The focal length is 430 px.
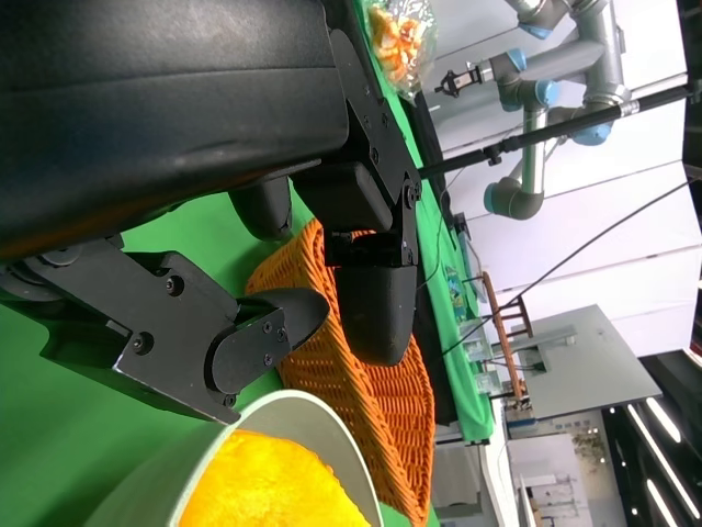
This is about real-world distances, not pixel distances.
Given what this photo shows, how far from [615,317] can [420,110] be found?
58.46 inches

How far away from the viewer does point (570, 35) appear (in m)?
1.438

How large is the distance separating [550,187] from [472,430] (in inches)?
48.96

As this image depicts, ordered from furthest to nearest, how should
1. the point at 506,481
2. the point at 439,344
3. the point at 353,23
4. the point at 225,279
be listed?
the point at 506,481 → the point at 439,344 → the point at 353,23 → the point at 225,279

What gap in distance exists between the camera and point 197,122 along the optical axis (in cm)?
6.4

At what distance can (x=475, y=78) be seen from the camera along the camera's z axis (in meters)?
1.319

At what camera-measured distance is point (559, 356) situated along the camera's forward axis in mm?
1463

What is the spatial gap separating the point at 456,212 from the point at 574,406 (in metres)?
0.958

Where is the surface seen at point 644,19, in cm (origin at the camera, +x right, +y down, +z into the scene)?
(96.7, -82.7, 143.4)

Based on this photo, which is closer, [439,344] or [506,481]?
[439,344]

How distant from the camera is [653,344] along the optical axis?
207.4cm

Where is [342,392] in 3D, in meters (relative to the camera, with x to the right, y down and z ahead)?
(-0.012, 0.102, 0.342)

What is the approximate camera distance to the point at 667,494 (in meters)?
4.667

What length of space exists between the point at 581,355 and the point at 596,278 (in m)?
0.626

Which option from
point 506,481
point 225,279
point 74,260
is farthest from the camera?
point 506,481

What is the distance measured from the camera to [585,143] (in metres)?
1.526

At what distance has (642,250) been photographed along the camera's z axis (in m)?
1.842

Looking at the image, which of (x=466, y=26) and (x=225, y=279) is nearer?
(x=225, y=279)

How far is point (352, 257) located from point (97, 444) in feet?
0.554

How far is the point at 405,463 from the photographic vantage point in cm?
44.1

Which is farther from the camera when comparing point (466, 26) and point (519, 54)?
point (466, 26)

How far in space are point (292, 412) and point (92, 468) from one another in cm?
9.7

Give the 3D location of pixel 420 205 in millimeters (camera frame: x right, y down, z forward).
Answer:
(133, -124, 923)
